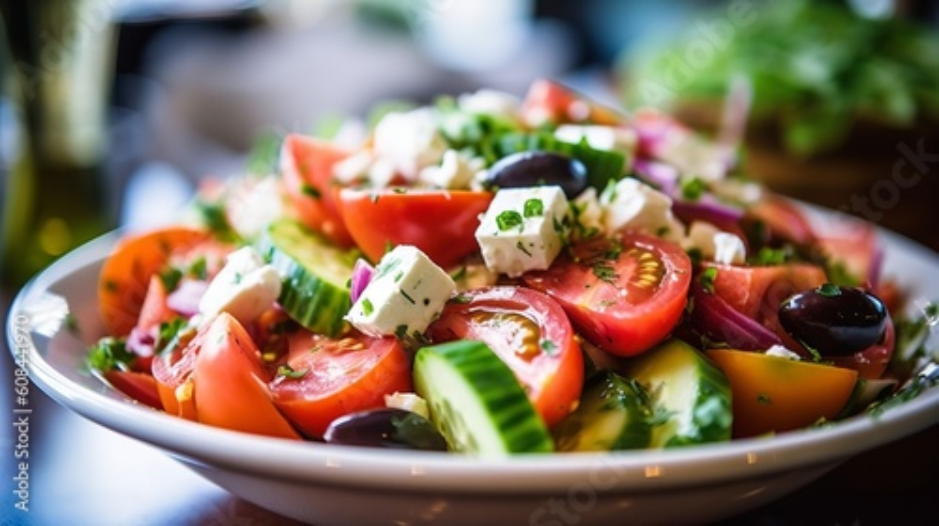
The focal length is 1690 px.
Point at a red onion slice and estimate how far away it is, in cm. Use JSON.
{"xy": [727, 324], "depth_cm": 46.0}
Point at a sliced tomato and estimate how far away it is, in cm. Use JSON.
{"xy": [620, 290], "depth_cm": 44.9}
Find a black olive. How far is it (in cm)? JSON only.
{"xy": [385, 431], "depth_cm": 41.0}
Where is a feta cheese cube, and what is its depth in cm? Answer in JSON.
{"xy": [402, 295], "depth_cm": 43.6}
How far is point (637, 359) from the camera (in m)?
0.455
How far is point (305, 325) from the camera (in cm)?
47.3
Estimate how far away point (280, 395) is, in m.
0.441
